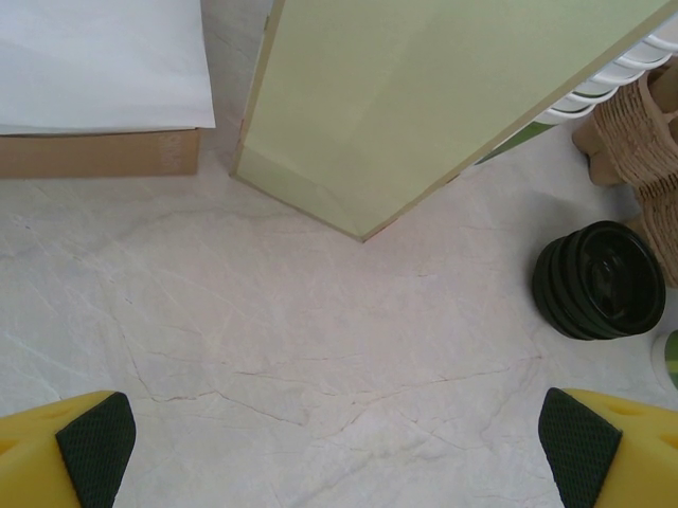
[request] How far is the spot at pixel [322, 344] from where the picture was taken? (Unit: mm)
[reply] Maybe 285 millimetres.
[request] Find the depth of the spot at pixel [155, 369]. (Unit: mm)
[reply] Around 246 millimetres.
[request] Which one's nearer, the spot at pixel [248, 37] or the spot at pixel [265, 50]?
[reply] It's the spot at pixel [265, 50].
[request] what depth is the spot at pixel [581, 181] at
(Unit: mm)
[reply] I'd say 420 millimetres.
